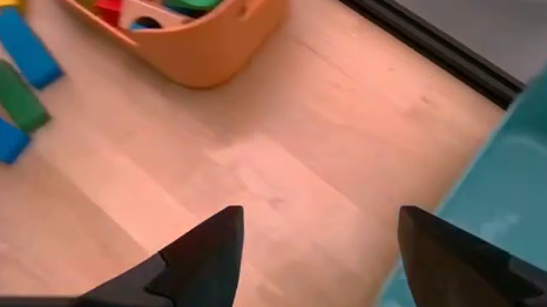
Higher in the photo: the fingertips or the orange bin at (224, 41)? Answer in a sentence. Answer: The orange bin at (224, 41) is higher in the photo.
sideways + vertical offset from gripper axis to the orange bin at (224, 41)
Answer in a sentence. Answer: The in-plane displacement from the gripper axis to the orange bin at (224, 41) amounts to 56mm to the left and 35mm up.
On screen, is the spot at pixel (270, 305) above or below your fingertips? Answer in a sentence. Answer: In the photo, the spot at pixel (270, 305) is below the fingertips.
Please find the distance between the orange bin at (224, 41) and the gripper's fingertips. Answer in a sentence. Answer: The distance separating the orange bin at (224, 41) from the fingertips is 208mm.
